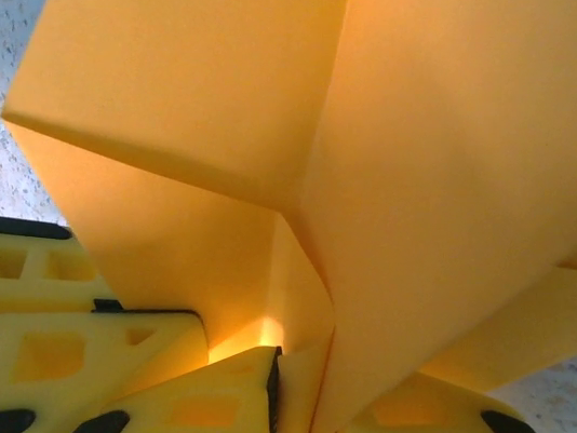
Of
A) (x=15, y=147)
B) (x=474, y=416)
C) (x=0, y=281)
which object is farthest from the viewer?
(x=15, y=147)

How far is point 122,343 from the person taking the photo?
2.97 inches

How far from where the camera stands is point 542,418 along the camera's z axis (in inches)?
3.01

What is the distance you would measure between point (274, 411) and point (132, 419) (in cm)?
2.5

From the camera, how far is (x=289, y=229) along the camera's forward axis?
8.1 cm

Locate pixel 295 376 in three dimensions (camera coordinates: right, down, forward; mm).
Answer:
(1, 30, 78)

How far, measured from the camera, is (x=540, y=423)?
3.03 inches

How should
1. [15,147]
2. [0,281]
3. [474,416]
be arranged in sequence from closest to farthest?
[474,416], [0,281], [15,147]

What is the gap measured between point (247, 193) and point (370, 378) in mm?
38

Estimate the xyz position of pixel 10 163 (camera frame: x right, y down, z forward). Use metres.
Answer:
(-0.120, -0.023, 0.183)

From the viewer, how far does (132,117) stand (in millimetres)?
63

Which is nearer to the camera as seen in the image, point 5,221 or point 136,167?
point 136,167

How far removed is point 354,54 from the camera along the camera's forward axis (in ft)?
0.22

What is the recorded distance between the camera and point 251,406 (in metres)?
0.07

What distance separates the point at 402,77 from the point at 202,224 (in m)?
0.04

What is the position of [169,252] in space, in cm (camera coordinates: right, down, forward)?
(-2.2, 0.6, 7.7)

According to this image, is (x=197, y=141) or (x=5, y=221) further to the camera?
(x=5, y=221)

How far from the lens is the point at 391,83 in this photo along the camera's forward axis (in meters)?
0.06

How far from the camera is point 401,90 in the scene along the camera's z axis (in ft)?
0.20

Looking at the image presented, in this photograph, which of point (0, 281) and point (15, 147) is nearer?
point (0, 281)

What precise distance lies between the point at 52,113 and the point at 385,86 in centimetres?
4.8
